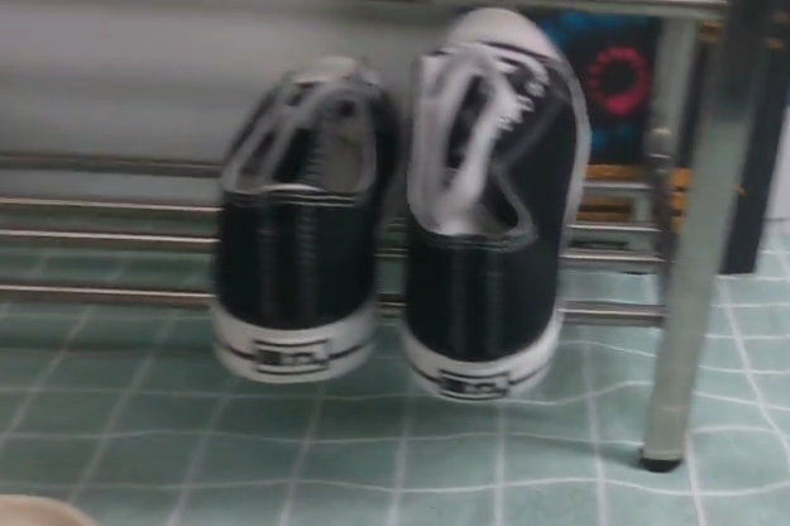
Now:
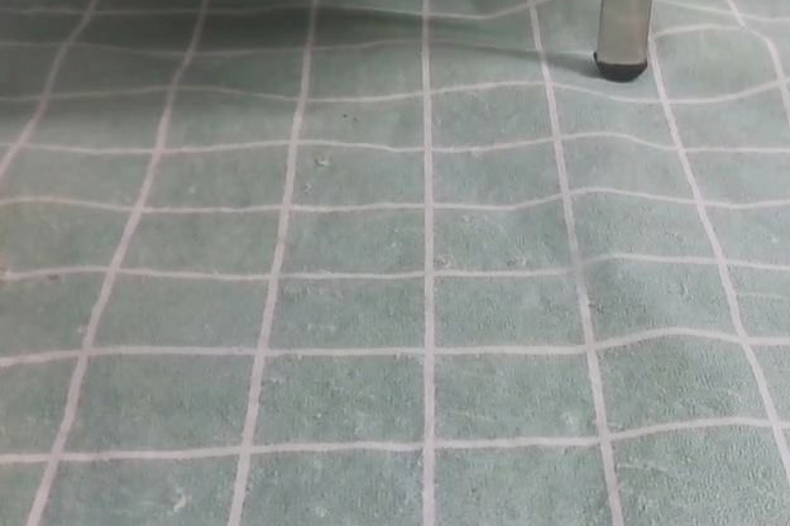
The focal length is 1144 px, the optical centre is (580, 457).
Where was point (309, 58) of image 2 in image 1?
[404, 449]
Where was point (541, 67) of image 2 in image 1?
[595, 461]
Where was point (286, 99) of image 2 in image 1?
[384, 490]
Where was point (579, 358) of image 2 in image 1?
out of view
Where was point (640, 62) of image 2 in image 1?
[678, 457]
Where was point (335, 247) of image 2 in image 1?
out of view
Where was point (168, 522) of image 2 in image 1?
out of view
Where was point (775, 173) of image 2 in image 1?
out of view
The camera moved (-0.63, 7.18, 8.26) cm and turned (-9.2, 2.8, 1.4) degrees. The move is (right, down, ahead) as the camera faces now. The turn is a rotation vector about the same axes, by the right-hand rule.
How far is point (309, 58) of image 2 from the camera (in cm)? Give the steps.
In image 1: (404, 449)
Lens distortion: small
Corrected for the turn = (404, 449) rotated by (9.2, -2.8, -1.4) degrees = (341, 268)
Parallax in y = 268 - 58 = 210 px
Pixels from centre = 268 - 457 = -189 px
Depth = (focal length · move down - pixels from centre · move ahead) / parallax = (1144 · 7.18 - (-189) · 8.26) / 210 = (8213.92 - (-1561.14)) / 210 = 9775.06 / 210 = 46.5 cm
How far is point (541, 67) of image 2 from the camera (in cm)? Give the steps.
In image 1: (595, 461)
Lens distortion: small
Corrected for the turn = (595, 461) rotated by (9.2, -2.8, -1.4) degrees = (537, 276)
Parallax in y = 276 - 67 = 209 px
Pixels from centre = 276 - 457 = -181 px
Depth = (focal length · move down - pixels from centre · move ahead) / parallax = (1144 · 7.18 - (-181) · 8.26) / 209 = (8213.92 - (-1495.06)) / 209 = 9708.98 / 209 = 46.5 cm
